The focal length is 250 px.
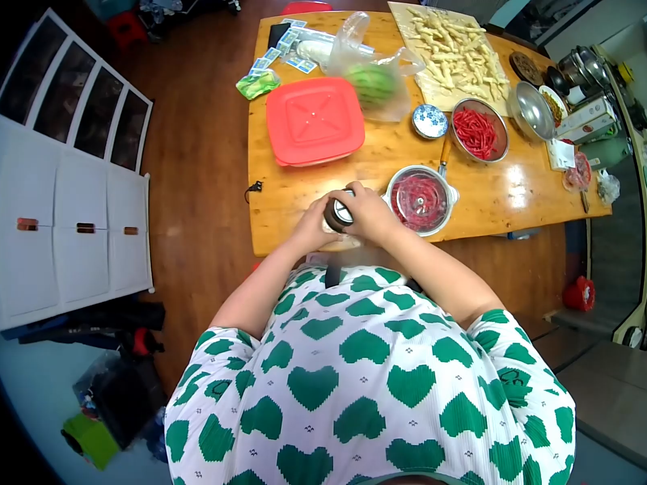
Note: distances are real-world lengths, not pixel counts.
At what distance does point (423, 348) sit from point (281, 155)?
48.9cm

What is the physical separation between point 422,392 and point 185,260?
1614mm

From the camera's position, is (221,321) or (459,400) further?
(221,321)

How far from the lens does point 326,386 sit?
0.193m

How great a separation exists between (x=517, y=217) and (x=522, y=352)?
2.189 feet

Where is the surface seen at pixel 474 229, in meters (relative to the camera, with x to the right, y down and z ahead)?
(0.460, -0.036, 0.668)

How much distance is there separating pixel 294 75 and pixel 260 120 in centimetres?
19.1

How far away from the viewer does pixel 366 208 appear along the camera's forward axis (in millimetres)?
483

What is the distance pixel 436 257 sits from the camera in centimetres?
39.6

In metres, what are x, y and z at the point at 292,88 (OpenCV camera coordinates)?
(-0.087, -0.375, 0.530)

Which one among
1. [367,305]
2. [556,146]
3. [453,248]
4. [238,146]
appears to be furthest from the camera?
[453,248]

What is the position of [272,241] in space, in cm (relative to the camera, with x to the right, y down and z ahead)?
(-14.1, -0.1, 67.5)

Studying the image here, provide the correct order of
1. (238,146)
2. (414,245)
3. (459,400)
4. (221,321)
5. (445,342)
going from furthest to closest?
(238,146) > (414,245) > (221,321) > (445,342) > (459,400)

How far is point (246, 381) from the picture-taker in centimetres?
22.2

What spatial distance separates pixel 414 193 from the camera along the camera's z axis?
588 mm

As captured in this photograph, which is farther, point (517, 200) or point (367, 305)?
point (517, 200)

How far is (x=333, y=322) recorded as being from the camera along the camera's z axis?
0.276 meters

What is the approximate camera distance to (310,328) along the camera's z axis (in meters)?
0.273

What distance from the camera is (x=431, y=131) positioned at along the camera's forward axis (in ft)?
2.123

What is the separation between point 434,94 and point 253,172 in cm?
61.4

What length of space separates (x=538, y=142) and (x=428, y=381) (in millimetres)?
1031

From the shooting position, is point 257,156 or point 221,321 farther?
point 257,156

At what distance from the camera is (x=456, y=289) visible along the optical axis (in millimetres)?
355
